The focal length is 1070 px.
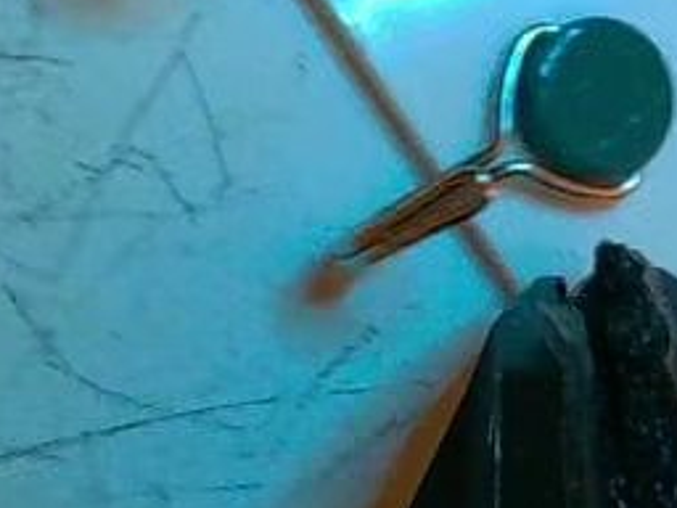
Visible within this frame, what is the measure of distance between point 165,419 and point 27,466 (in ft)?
0.044

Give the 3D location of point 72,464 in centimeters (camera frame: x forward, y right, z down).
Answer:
(11.1, -2.5, 2.0)

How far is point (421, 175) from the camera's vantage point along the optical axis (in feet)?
0.383

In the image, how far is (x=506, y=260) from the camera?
118 mm

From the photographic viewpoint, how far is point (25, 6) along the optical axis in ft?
0.357

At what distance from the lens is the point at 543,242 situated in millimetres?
119

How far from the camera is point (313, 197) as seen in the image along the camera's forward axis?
11.4 cm

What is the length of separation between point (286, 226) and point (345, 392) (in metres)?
0.019

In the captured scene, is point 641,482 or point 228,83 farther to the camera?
point 228,83

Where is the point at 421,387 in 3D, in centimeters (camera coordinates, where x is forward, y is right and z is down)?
(11.7, 0.9, 1.4)

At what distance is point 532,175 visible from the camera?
0.383ft

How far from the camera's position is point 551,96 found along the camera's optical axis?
0.113 m

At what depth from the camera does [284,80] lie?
0.114 meters

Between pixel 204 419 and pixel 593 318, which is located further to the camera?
pixel 204 419

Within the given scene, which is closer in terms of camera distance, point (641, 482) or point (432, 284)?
point (641, 482)

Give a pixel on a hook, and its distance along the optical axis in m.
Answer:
(575,115), 0.114 m

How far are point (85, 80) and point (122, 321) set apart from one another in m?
0.024

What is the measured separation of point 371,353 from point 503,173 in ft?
0.079
